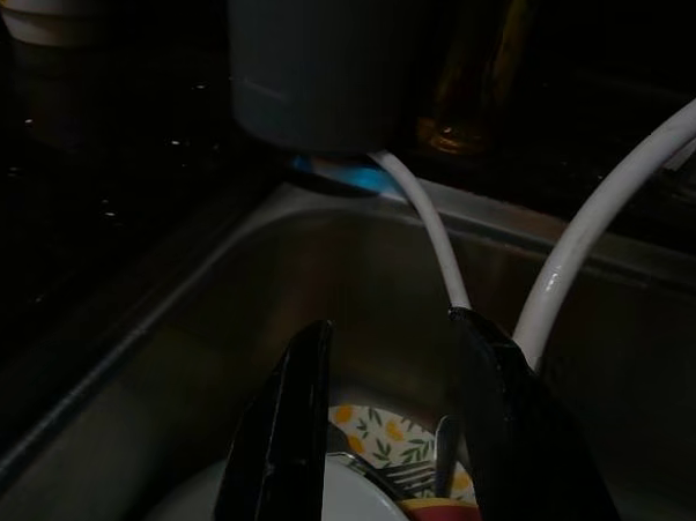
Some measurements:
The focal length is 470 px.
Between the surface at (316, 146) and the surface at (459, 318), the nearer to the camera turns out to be the surface at (459, 318).
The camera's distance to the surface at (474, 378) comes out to 4 inches.
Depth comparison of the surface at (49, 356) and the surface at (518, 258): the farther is the surface at (518, 258).
